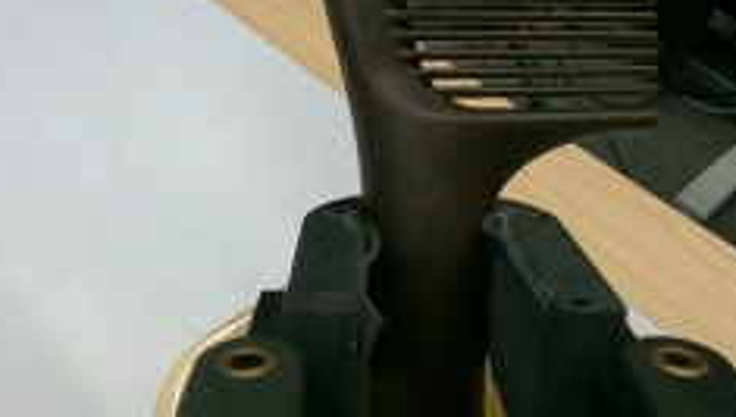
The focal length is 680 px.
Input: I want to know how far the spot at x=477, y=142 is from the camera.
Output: The spot at x=477, y=142 sits about 3.2 in away.
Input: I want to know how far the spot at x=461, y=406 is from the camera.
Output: The spot at x=461, y=406 sits about 3.4 in away.
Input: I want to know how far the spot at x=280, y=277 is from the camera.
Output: The spot at x=280, y=277 sits about 10.3 in away.
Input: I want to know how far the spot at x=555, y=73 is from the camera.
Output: The spot at x=555, y=73 sits about 3.3 in away.
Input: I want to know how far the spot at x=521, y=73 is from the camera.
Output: The spot at x=521, y=73 sits about 3.3 in away.
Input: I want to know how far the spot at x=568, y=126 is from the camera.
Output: The spot at x=568, y=126 sits about 3.3 in away.
